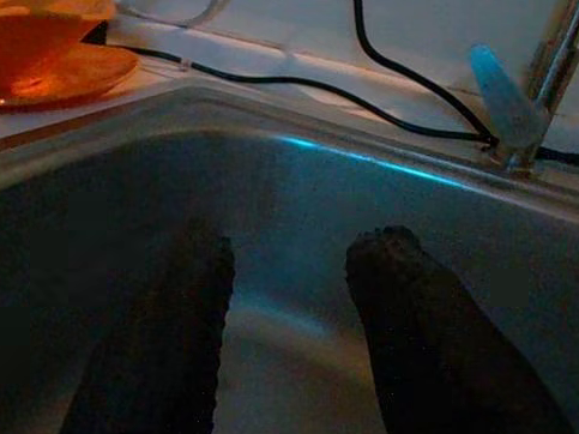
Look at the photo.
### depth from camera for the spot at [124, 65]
36.9 centimeters.

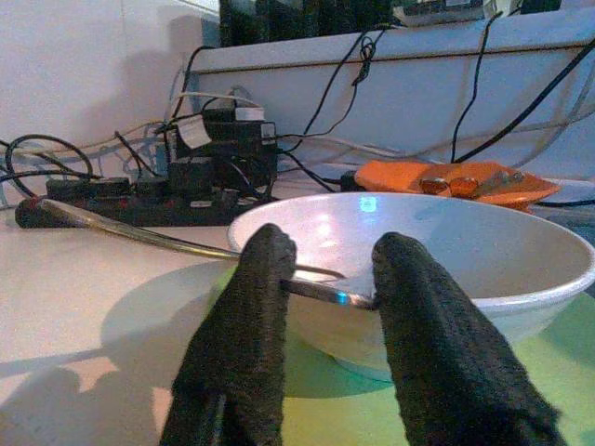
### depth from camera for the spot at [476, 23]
47.8 centimeters.

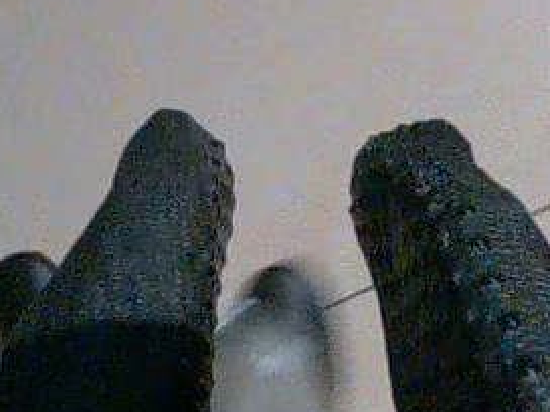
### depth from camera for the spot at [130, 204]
7.8 centimeters.

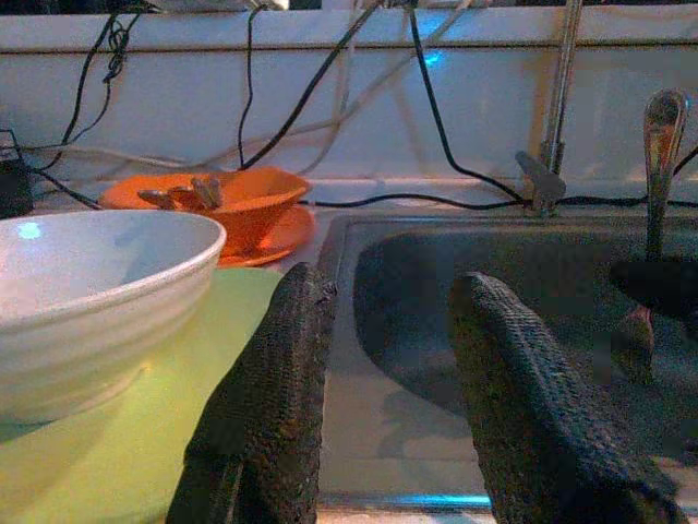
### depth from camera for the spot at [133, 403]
19.5 centimeters.

